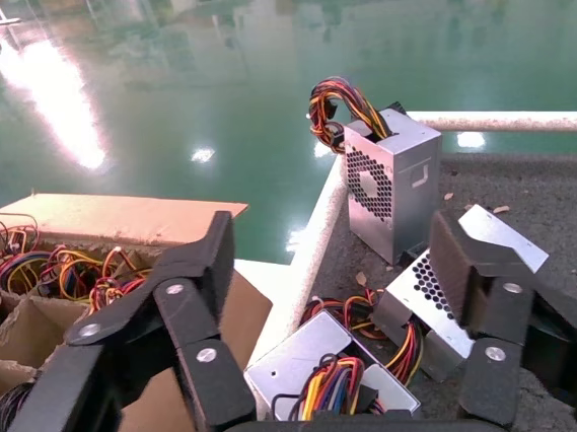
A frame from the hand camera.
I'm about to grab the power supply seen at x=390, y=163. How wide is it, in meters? roughly 0.103 meters
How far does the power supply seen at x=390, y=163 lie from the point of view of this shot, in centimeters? It's roughly 45.4 centimeters from the lens.
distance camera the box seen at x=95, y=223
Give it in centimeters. 58.5 centimeters or so.
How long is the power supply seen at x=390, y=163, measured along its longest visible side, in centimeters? Maybe 18.3 centimeters.
